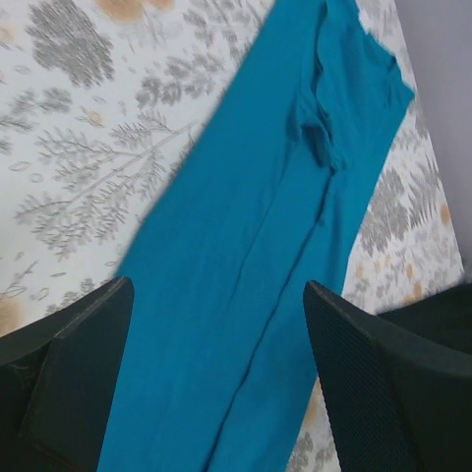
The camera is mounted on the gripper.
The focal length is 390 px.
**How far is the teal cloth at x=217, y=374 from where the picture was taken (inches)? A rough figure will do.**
13in

